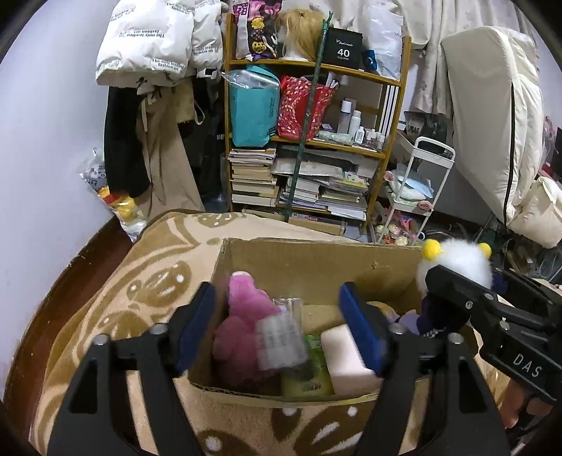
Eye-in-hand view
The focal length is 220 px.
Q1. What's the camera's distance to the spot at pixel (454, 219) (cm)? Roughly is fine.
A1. 112 cm

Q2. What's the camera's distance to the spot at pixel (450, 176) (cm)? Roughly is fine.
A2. 98 cm

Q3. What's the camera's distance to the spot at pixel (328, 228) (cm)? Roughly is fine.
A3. 103 cm

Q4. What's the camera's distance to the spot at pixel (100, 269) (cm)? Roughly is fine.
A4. 80 cm

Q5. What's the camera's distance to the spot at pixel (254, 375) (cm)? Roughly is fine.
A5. 15 cm

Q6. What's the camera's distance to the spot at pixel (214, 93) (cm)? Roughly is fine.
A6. 84 cm

